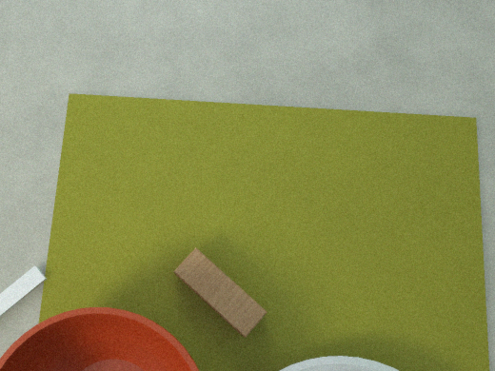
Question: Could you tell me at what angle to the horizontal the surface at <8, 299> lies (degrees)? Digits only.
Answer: 0

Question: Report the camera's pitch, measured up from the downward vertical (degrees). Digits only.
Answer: 17

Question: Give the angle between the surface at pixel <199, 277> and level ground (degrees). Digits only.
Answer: 0

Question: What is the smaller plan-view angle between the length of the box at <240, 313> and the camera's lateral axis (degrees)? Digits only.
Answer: 41

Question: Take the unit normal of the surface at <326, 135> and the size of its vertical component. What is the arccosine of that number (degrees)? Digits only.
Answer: 0

